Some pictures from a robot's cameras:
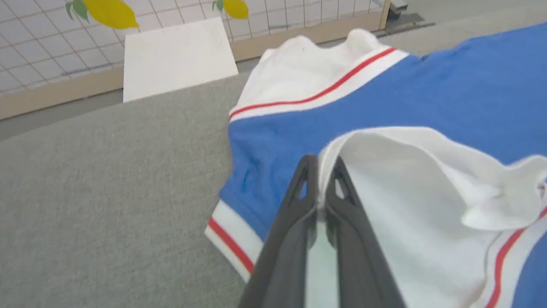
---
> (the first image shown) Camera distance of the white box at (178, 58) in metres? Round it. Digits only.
0.58
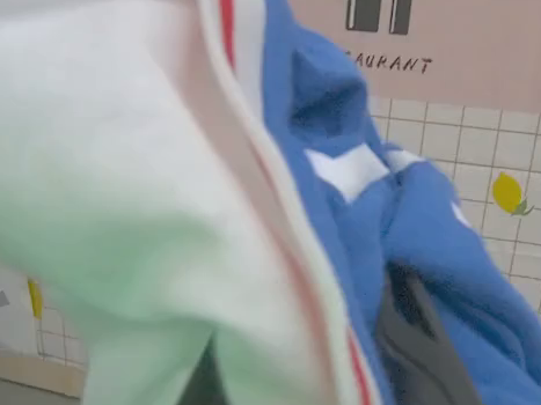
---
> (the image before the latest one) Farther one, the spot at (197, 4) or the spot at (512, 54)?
spot at (197, 4)
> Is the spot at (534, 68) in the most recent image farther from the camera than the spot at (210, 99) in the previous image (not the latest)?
yep
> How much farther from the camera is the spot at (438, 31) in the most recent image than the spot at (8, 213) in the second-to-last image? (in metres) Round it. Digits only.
0.49
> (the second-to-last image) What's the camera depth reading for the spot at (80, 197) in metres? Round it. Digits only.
0.19
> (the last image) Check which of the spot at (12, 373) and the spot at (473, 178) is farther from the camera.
spot at (12, 373)
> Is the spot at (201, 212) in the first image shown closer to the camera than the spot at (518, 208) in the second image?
yep
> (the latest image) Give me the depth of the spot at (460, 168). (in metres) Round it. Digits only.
0.72
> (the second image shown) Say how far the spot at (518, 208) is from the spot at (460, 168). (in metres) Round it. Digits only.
0.09
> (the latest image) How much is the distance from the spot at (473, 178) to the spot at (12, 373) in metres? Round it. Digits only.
0.87
